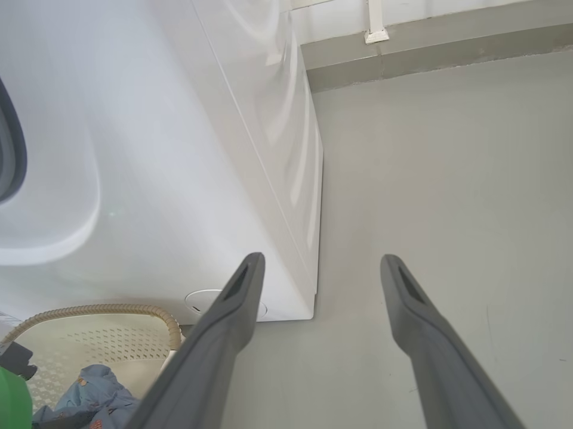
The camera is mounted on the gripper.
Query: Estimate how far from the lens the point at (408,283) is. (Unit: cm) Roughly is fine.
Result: Looks like 9 centimetres.
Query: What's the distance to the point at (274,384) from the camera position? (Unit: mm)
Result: Somewhere near 368 millimetres.
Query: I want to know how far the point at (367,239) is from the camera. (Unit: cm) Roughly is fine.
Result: Around 48 centimetres.
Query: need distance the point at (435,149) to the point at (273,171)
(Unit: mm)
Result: Best guess: 442 millimetres.
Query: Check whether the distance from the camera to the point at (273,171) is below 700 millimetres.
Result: yes
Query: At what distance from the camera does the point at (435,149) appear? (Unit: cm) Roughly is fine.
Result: Looks like 58 centimetres.
